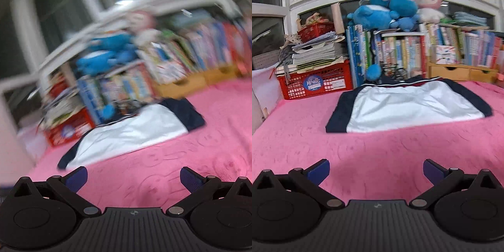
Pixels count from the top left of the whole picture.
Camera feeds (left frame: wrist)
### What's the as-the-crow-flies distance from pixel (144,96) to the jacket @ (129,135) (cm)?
36.1 cm

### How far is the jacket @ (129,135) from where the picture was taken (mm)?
415 mm

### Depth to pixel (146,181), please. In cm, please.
24.7 cm

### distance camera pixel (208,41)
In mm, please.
530 mm

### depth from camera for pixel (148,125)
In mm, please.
428 mm

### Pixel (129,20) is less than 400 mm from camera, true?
no

